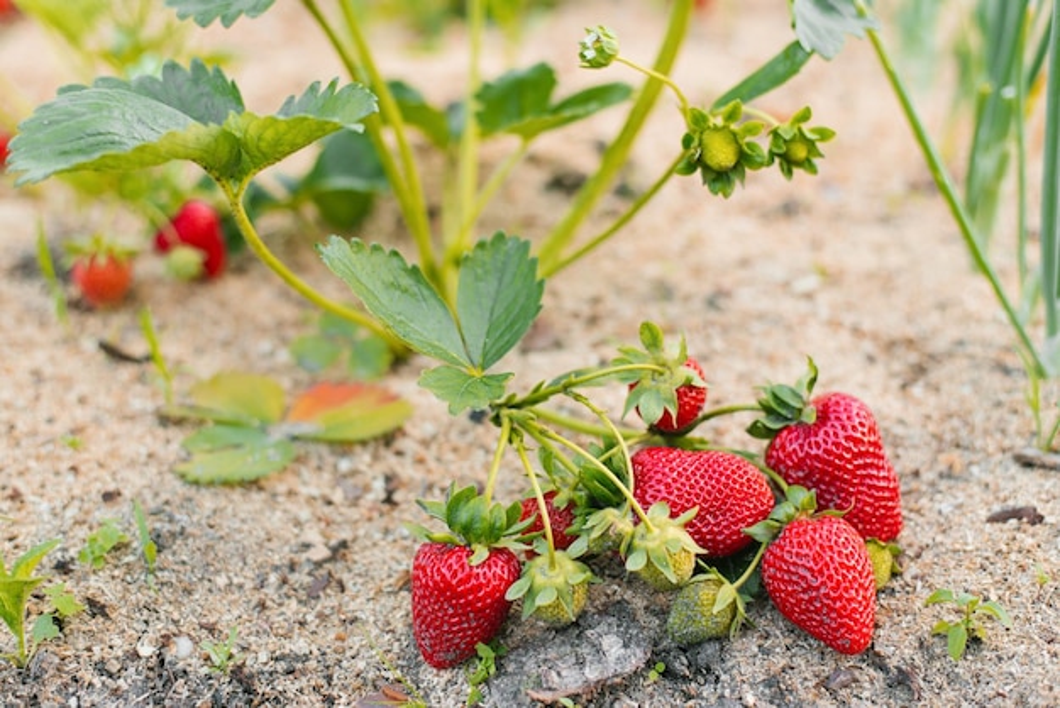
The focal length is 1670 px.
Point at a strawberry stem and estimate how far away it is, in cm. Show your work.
Pixel: (290, 275)
Edges: (219, 183), (400, 351)
Size in pixels = sqrt((400 - 219)^2 + (351 - 183)^2) = 247 px
Physical size ≈ 6.2 cm
Distance = focal length * physical size / size in pixels = 1670 * 6.2 / 247 = 41.9 cm
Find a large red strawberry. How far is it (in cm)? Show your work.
Pixel: (832, 454)
Edges: (771, 387), (899, 531)
Size in pixels = sqrt((899 - 771)^2 + (531 - 387)^2) = 193 px
Physical size ≈ 4.5 cm
Distance = focal length * physical size / size in pixels = 1670 * 4.5 / 193 = 38.9 cm
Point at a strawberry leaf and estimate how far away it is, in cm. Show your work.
Pixel: (175, 124)
Edges: (12, 141), (375, 107)
Size in pixels = sqrt((375 - 12)^2 + (141 - 107)^2) = 365 px
Physical size ≈ 8.4 cm
Distance = focal length * physical size / size in pixels = 1670 * 8.4 / 365 = 38.4 cm
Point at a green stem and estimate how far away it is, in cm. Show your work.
Pixel: (950, 192)
Edges: (859, 2), (1042, 371)
Size in pixels = sqrt((1042 - 859)^2 + (371 - 2)^2) = 412 px
Physical size ≈ 10.5 cm
Distance = focal length * physical size / size in pixels = 1670 * 10.5 / 412 = 42.6 cm
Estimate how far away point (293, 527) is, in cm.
42.9
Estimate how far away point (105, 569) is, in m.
0.405
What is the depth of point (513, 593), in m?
0.366
